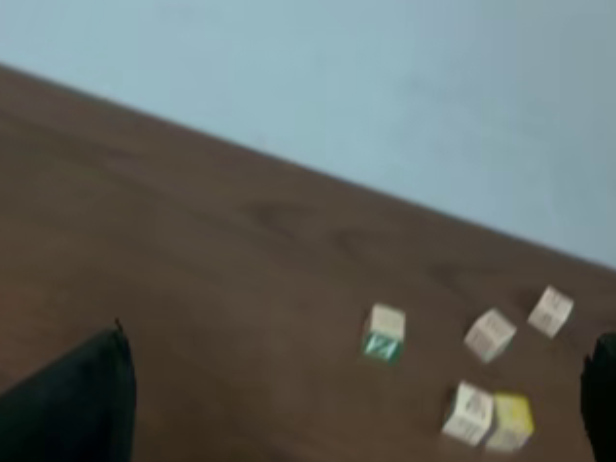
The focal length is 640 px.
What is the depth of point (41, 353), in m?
0.452
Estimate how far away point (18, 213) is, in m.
0.546
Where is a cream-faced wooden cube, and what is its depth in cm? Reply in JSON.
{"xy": [494, 328], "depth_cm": 58.1}
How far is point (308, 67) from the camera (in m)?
0.668
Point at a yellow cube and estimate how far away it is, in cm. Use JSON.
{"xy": [515, 422], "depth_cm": 50.3}
